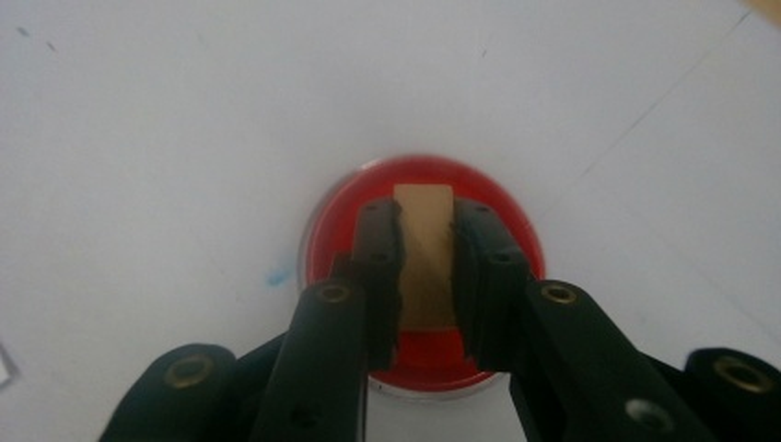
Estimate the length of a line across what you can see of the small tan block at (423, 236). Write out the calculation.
Real size ≈ 3.7 cm
Opposite edges: (423, 184), (425, 330)
Size in pixels = sqrt((425 - 423)^2 + (330 - 184)^2) = 146 px
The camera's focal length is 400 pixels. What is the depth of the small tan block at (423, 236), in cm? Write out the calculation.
Depth = focal length * real size / size in pixels = 400 * 3.7 / 146 = 10.1 cm
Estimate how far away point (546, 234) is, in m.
0.152
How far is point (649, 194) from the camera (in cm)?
16.4
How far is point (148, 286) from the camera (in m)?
0.128
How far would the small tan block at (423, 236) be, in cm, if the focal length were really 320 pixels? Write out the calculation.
Depth = focal length * real size / size in pixels = 320 * 3.7 / 146 = 8.1 cm
